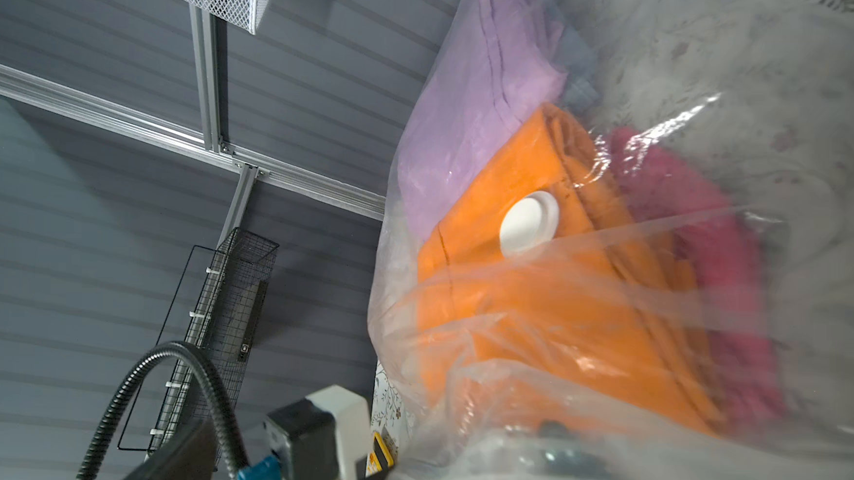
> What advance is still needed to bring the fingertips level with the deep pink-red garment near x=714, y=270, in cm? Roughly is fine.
Something like 10 cm.
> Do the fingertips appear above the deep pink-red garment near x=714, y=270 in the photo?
No.
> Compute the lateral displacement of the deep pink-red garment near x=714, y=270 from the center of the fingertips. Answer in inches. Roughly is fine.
Estimate: 8 in to the right.
